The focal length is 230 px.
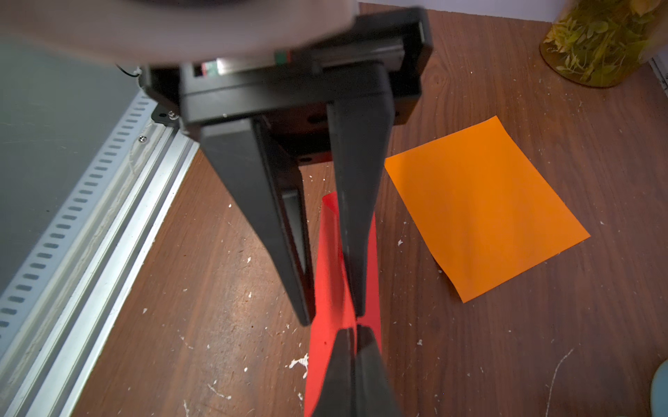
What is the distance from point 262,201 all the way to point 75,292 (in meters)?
0.328

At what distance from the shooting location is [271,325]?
0.800 ft

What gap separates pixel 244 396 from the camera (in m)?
0.220

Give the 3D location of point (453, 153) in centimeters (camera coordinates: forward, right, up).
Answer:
(33.6, 15.7, 7.6)

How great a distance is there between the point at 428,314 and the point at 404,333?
0.033 metres

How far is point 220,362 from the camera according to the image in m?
0.230

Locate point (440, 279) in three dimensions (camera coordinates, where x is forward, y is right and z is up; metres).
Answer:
(0.265, 0.110, -0.074)

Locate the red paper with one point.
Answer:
[326, 253]

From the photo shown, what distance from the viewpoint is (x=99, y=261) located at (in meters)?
0.271

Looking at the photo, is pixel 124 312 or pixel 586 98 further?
pixel 586 98

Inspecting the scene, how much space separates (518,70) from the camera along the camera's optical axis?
0.412 meters

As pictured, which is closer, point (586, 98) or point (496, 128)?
point (496, 128)

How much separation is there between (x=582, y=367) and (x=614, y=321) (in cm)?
6.6

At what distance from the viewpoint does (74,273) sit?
0.264m

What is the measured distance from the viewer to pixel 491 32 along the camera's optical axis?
17.91 inches

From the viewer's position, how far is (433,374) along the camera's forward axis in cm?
22.9

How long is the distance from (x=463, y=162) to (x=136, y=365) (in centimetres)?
43.7

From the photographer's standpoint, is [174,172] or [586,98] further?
[586,98]
